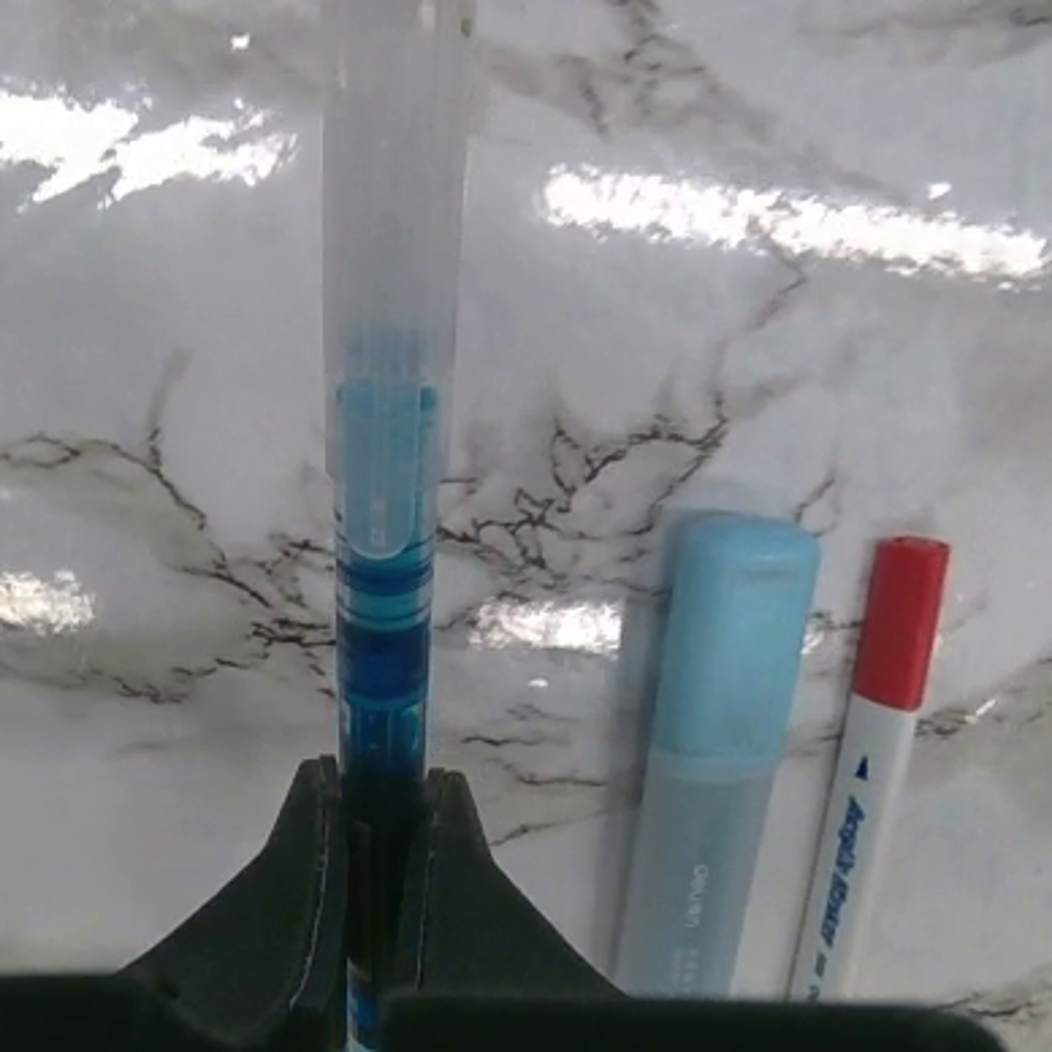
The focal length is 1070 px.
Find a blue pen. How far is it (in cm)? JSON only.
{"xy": [399, 52], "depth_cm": 15.3}
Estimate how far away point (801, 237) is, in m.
0.174
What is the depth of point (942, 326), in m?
0.184
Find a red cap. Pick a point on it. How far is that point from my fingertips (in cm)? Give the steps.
Where the fingertips would meet: at (395, 798), depth ≈ 14.9 cm
Red cap: at (901, 622), depth ≈ 19.4 cm
Ahead = object depth - fingertip depth = 19.4 - 14.9 = 4.5 cm
Right of the fingertips ≈ 9.1 cm
Down from the fingertips ≈ -2.6 cm
Total distance = √(ahead² + right² + down²) = √(4.5² + 9.1² + (-2.6)²) = 10.5 cm
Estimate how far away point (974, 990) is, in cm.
23.9
